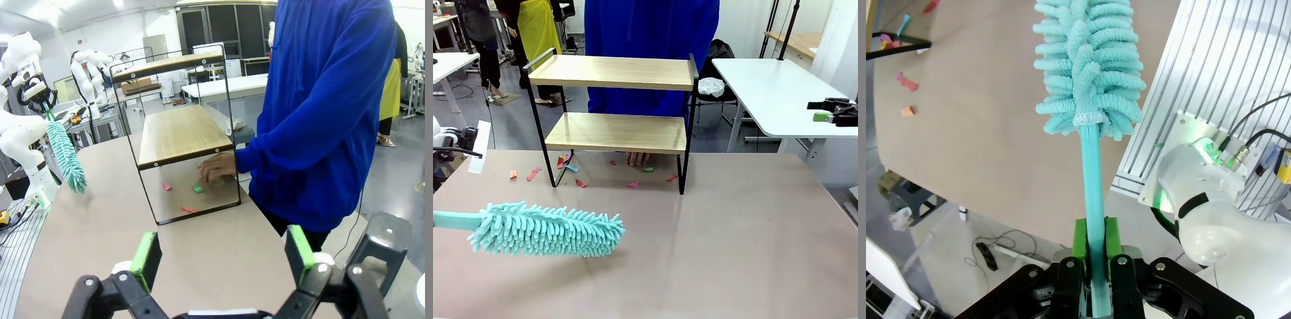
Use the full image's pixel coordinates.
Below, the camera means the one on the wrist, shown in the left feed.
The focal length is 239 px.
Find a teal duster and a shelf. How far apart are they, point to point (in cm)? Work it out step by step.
Teal duster: at (65, 156), depth ≈ 64.7 cm
Shelf: at (176, 133), depth ≈ 59.7 cm
Gap in the image plane ≈ 37.1 cm
Depth gap = 64.7 - 59.7 = 5.0 cm
Distance = √(gap in the image plane² + depth gap²) = √(37.1² + 5.0²) = 37.4 cm
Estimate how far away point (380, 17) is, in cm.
29.4
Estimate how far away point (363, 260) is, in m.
0.911
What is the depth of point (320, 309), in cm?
30.3
